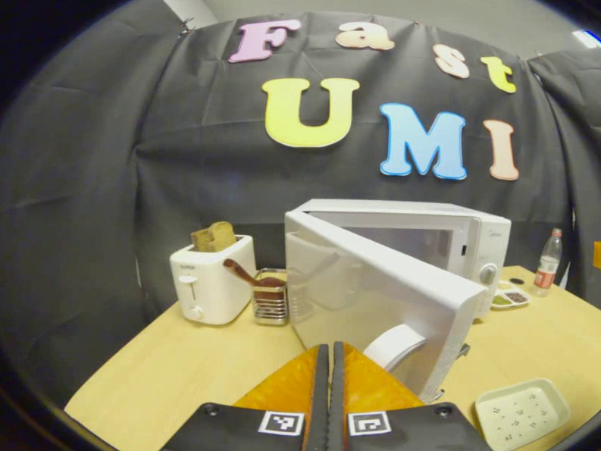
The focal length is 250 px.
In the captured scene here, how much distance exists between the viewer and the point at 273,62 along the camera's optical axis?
2.507 feet

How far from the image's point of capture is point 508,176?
742mm

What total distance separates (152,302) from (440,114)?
1.489 metres

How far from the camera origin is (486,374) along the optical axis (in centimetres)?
24.3

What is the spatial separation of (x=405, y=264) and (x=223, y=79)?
0.998 metres

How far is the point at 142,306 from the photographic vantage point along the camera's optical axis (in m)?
0.776

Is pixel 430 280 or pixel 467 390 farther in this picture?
pixel 467 390

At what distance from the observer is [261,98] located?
2.562 feet

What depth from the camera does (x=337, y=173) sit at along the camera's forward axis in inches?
33.16

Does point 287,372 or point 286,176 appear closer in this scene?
point 287,372

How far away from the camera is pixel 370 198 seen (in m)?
0.861

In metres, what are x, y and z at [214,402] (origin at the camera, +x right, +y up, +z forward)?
(-0.146, -0.296, 0.257)

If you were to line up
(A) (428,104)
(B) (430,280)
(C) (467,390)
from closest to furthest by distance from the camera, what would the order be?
1. (B) (430,280)
2. (C) (467,390)
3. (A) (428,104)

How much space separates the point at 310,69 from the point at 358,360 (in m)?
1.025

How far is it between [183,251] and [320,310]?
0.387 meters

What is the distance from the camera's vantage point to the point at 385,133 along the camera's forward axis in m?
0.804

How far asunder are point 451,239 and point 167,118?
1.029 metres

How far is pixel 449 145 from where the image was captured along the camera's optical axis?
2.582ft

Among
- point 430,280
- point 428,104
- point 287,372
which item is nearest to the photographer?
point 287,372

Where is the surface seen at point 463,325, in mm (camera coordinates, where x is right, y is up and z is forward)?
(90, -64, 103)

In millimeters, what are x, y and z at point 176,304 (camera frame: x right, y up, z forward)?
(-355, -238, 579)

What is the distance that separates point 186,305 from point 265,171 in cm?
56.0

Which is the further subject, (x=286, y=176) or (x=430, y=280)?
(x=286, y=176)
